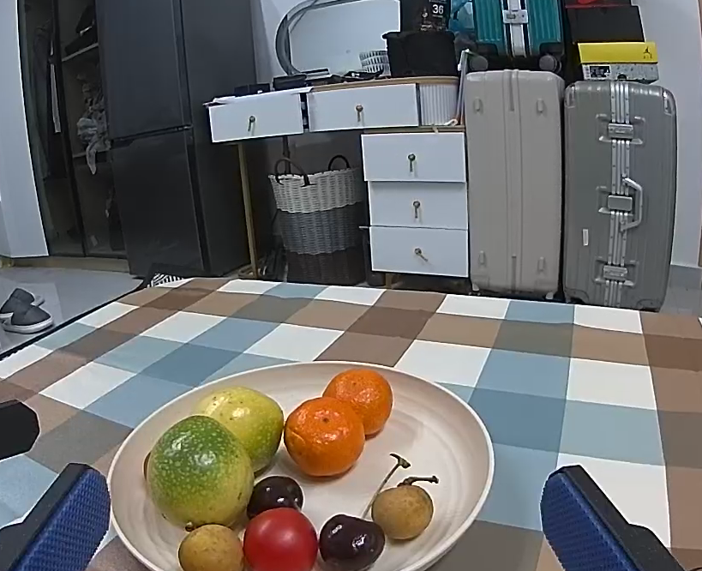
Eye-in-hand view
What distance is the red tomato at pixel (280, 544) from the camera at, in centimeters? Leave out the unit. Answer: 18.9
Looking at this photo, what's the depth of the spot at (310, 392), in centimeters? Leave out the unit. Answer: 34.0
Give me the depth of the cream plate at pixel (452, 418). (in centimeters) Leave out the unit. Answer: 28.7
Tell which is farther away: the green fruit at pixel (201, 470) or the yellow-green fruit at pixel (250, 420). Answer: yellow-green fruit
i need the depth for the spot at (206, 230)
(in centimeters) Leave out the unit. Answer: 211.3
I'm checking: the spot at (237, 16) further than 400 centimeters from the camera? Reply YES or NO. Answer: NO.
